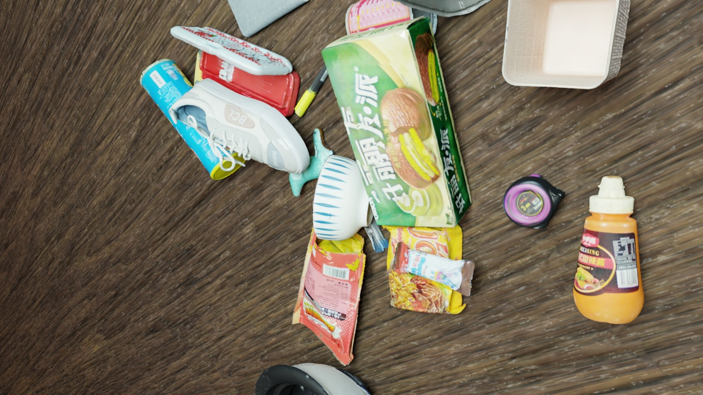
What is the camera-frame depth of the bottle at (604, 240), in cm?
52.4
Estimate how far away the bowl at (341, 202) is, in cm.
68.2
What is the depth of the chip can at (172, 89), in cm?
84.6
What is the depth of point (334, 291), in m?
0.738
